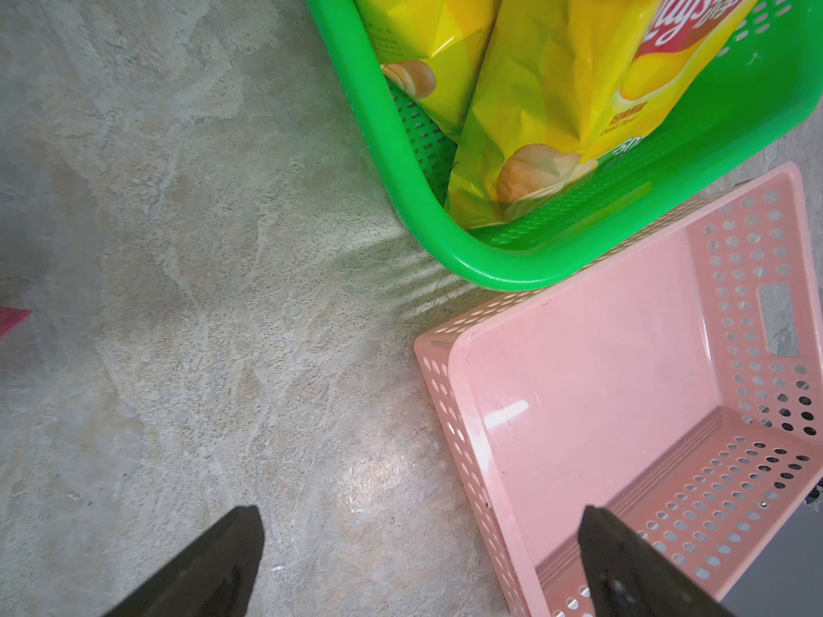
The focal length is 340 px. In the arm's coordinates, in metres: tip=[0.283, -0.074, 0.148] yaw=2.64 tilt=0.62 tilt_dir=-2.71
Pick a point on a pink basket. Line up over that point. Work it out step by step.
Pink basket: at (632, 388)
Where the gripper would land: (341, 408)
Gap right in the image: about 0.264 m
Gap up in the image: about -0.007 m (measured in the arm's xy plane; from this camera angle, the point appears above the landing spot)
Image right, in the arm's axes = (cos(yaw), sin(yaw)) = (cos(2.64), sin(2.64)) = (-0.877, 0.481)
Image up, in the arm's axes = (-sin(yaw), cos(yaw)) = (-0.481, -0.877)
Move = gap right * image right + gap up * image up = 0.264 * (-0.877, 0.481) + (-0.007) * (-0.481, -0.877) = (-0.228, 0.133) m
Goal = tip + move = (0.283, -0.074) + (-0.228, 0.133) = (0.055, 0.059) m
Length of the move = sqrt((-0.228)^2 + 0.133^2) = 0.264 m
Lined up to begin with (within 0.02 m)? 0.264 >= 0.02, so no
